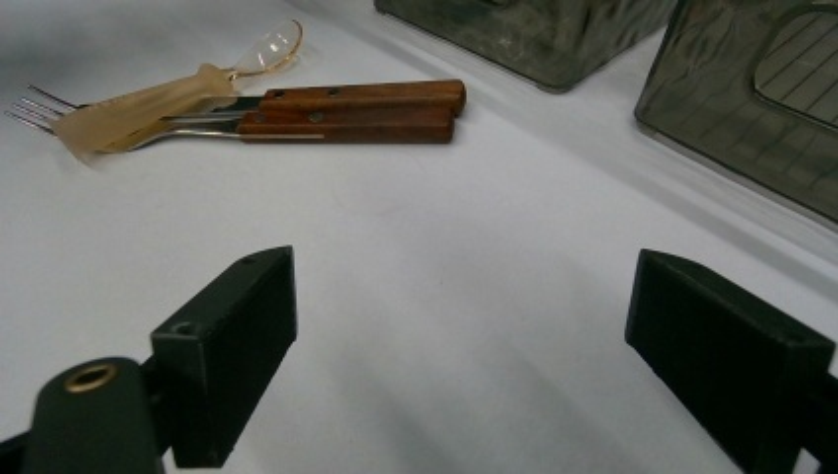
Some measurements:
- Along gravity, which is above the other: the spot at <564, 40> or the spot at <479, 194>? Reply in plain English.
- The spot at <564, 40> is higher.
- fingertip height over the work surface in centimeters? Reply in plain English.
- The drop is 3.2 centimetres.
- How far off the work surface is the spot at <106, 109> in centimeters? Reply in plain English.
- Its height is 1.9 centimetres.
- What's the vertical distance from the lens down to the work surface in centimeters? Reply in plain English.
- It's 12.4 centimetres up.
